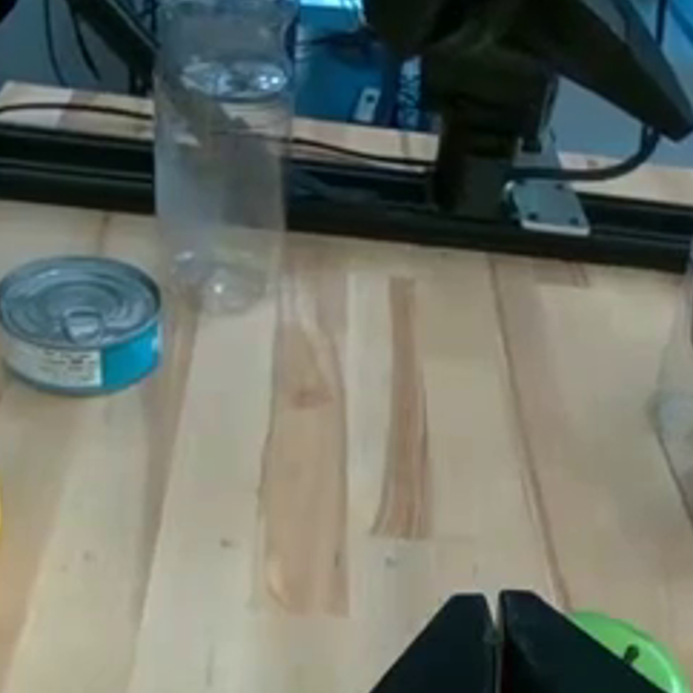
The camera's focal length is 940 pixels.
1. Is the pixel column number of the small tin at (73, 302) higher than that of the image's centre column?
No
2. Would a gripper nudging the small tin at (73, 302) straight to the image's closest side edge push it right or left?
Left
